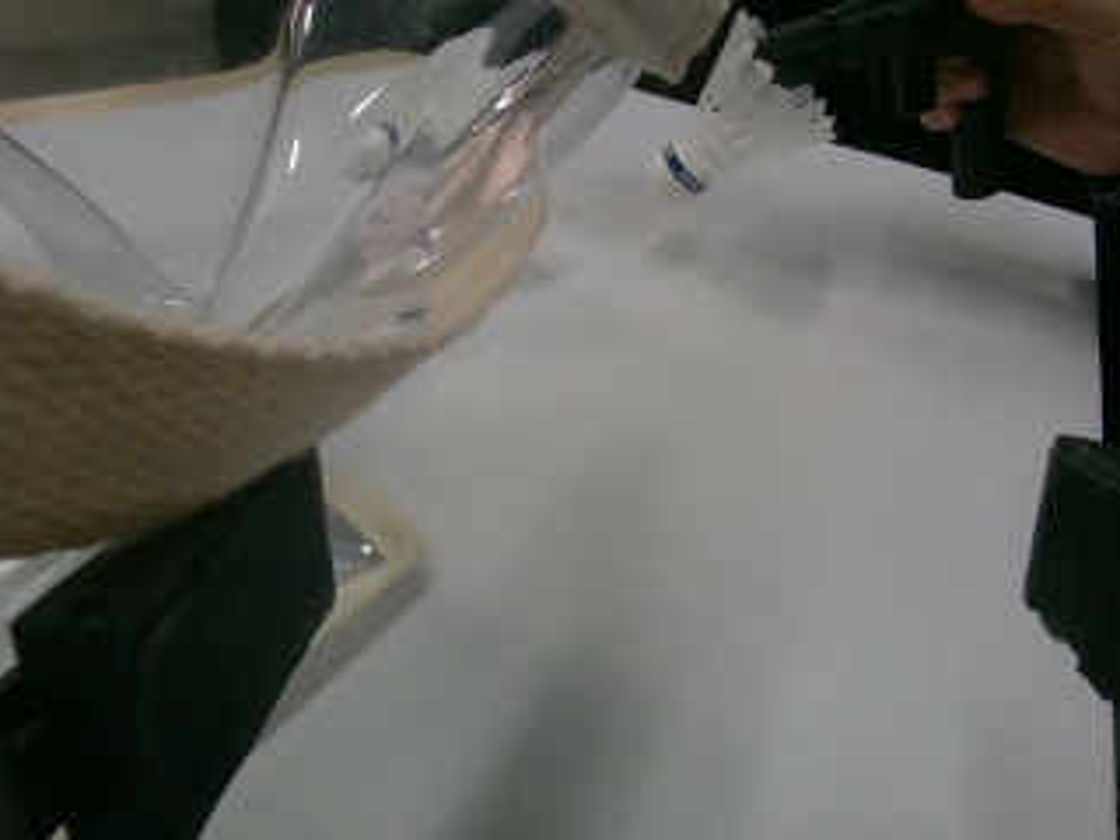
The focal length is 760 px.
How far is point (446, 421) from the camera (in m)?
0.24
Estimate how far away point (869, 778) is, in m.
0.16
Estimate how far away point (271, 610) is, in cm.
7.1
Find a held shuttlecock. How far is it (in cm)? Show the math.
Position in the image: (740, 113)
Opposite edges: (700, 91), (798, 145)
Apparent size = sqrt((798 - 700)^2 + (145 - 91)^2) = 112 px
True size: about 5.0 cm
Distance = focal length * true size / apparent size = 760 * 5.0 / 112 = 33.9 cm
